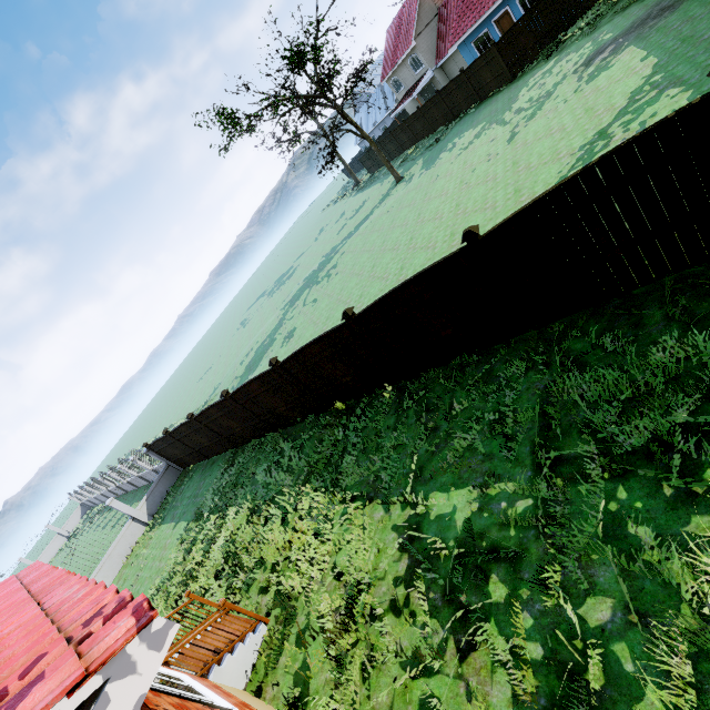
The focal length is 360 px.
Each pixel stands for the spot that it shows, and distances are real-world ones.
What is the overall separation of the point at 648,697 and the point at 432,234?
1448 cm

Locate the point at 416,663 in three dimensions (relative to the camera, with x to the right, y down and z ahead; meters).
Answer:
(0.83, 4.16, 4.79)

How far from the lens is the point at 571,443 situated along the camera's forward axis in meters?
5.17

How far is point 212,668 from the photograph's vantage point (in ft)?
21.4

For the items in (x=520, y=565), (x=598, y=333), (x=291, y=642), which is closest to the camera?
(x=520, y=565)

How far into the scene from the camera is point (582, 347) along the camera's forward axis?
6070mm

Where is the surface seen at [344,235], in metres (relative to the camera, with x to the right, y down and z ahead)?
(-0.96, -10.92, 32.50)

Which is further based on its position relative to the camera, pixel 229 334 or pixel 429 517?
pixel 229 334

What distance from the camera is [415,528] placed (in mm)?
6188

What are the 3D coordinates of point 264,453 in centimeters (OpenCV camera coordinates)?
(-335, 364, 1315)

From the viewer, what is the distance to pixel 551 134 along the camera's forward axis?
41.7ft

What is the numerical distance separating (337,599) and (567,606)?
3994mm

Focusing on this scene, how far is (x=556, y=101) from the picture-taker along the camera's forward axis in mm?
14516

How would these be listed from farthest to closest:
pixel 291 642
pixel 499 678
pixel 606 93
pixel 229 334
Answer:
pixel 229 334, pixel 606 93, pixel 291 642, pixel 499 678

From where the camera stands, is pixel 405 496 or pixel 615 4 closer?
pixel 405 496

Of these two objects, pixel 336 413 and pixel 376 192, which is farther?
pixel 376 192

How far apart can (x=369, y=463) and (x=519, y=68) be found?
85.8 feet

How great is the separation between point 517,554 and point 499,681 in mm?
1375

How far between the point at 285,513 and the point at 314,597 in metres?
3.00

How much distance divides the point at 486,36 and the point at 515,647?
36.4m

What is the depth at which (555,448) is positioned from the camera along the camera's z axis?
5293mm

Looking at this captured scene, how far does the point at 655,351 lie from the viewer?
16.3 ft

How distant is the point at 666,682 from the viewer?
3.19m
